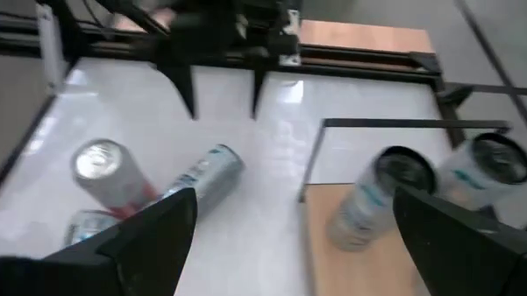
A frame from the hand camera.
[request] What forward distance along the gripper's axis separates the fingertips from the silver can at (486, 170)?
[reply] 13.2 centimeters.
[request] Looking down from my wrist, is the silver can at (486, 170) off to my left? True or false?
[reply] False.
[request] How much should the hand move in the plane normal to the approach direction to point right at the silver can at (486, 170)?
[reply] Right: 17.7 centimeters, then down: 4.1 centimeters.
